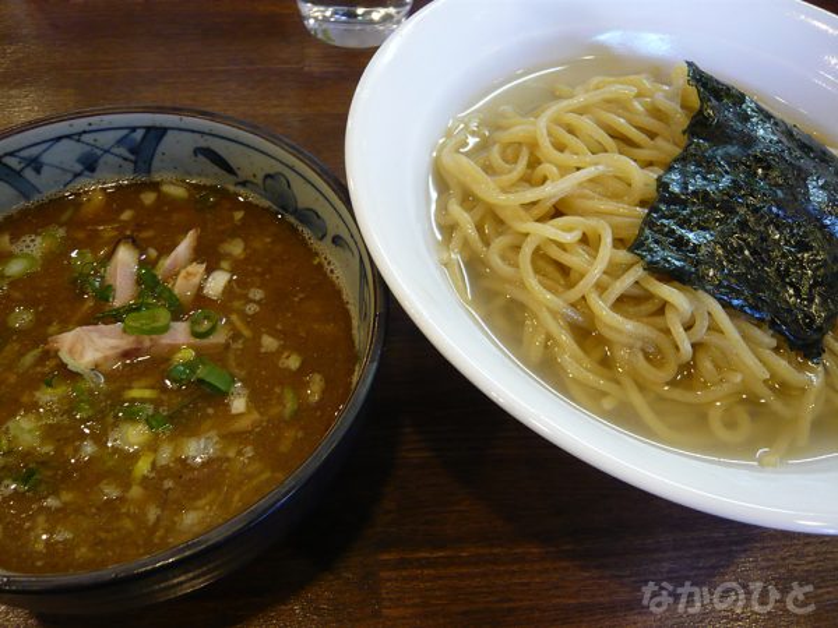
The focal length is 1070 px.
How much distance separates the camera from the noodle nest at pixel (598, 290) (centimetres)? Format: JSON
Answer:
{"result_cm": 33}
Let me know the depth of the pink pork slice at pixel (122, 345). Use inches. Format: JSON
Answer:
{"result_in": 12}
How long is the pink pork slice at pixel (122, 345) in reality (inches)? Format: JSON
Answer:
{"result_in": 2}
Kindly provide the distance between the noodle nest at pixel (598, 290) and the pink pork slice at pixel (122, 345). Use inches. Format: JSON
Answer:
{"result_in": 6}
